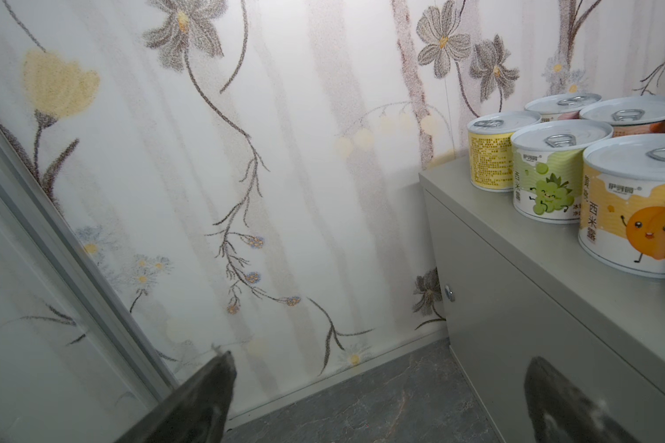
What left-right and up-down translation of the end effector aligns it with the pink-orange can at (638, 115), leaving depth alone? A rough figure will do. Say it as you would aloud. twenty-two centimetres right, then three centimetres up
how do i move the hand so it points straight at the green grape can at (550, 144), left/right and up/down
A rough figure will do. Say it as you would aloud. fourteen centimetres right, then two centimetres up
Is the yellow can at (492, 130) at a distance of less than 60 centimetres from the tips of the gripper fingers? yep
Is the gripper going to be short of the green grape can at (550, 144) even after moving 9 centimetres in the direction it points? yep
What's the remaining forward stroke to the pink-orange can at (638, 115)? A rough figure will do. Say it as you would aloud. nineteen centimetres
